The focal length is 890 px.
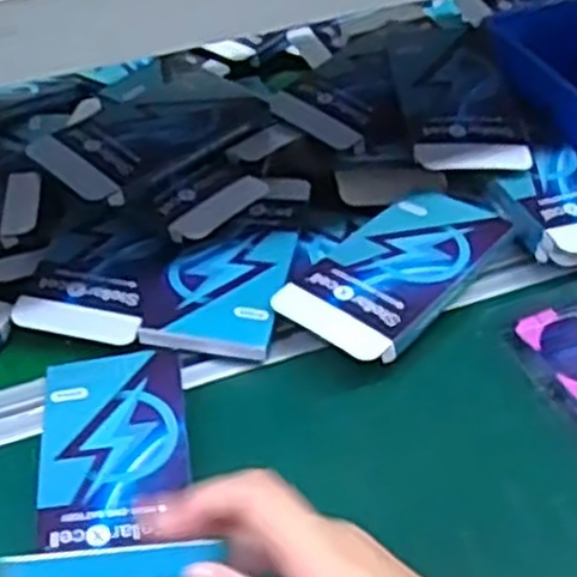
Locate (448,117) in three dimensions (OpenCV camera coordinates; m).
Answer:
(0.105, -0.110, 0.614)

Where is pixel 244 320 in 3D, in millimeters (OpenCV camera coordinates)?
(-26, 19, 520)

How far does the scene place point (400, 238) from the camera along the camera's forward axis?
0.56m

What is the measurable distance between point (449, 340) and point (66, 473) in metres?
0.23

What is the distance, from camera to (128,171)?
0.57m

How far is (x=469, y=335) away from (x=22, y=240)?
287mm

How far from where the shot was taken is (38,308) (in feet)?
1.73

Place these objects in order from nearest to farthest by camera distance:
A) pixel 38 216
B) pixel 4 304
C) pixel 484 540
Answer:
pixel 484 540 < pixel 4 304 < pixel 38 216

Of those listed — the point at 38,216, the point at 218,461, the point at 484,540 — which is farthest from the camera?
the point at 38,216

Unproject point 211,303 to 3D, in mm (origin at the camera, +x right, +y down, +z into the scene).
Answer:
(-46, 10, 530)

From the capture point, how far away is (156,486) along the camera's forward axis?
1.443ft

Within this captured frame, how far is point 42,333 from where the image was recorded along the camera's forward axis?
525 millimetres

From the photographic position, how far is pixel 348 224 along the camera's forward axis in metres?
0.60

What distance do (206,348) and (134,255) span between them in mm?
88

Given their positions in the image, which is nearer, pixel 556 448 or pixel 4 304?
pixel 556 448

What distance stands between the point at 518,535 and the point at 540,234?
21.0cm

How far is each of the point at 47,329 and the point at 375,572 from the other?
0.29m

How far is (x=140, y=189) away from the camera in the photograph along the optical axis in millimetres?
572

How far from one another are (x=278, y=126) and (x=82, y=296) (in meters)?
0.19

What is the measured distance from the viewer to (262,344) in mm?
510

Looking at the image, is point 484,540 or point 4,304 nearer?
point 484,540

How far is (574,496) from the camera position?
44.7 centimetres

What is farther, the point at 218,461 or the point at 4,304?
the point at 4,304
